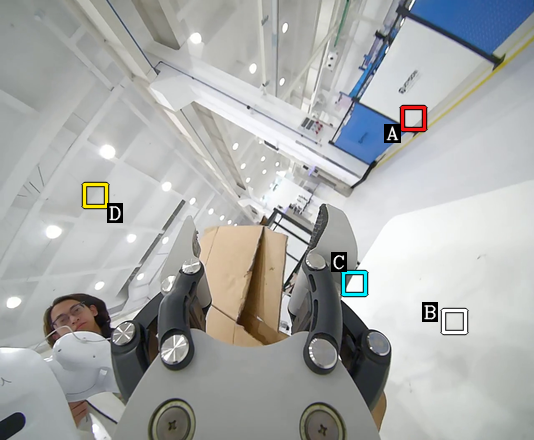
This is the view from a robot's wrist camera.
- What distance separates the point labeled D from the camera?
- around 3.32 metres
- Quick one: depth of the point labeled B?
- around 0.26 metres
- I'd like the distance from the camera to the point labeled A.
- around 2.71 metres
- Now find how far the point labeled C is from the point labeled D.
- around 4.01 metres
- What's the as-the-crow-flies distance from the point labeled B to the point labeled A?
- around 3.57 metres
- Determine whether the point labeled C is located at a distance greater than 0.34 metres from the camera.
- yes
